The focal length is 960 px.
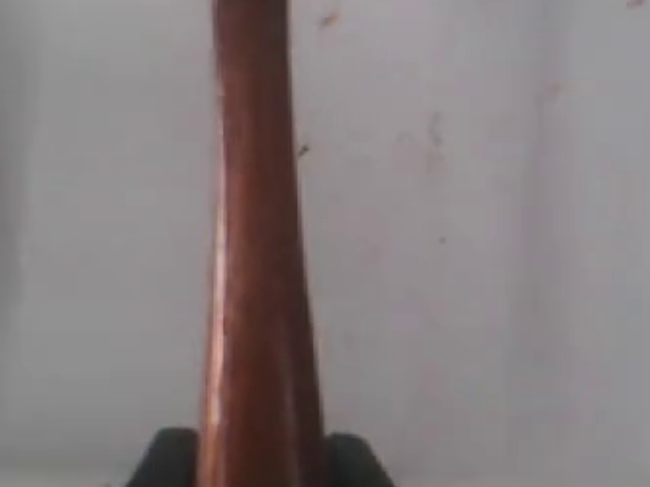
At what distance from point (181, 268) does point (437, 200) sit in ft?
0.200

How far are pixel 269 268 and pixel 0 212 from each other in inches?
5.36

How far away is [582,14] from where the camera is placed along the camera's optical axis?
0.761ft

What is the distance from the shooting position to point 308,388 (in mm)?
102

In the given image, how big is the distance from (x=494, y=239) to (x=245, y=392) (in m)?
0.133

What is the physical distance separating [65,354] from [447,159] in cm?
9.8

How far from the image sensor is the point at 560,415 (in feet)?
0.716

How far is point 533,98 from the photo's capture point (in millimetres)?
229

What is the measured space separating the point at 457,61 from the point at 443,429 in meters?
0.085

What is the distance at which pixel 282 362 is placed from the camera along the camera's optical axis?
3.96 inches

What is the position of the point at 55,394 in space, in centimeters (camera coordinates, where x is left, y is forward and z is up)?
(6.1, 21.4, -3.4)

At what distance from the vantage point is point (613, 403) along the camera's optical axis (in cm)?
21.9

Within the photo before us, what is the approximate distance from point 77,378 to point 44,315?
1.6 cm

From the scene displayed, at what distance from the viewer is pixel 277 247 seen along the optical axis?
10.3 cm

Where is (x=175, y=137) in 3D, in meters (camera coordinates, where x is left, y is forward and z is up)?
(0.035, 0.223, 0.025)

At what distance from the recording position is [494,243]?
0.223 m

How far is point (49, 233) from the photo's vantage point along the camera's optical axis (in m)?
0.219

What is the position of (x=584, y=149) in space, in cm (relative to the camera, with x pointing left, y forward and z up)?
(-5.9, 22.7, 2.1)
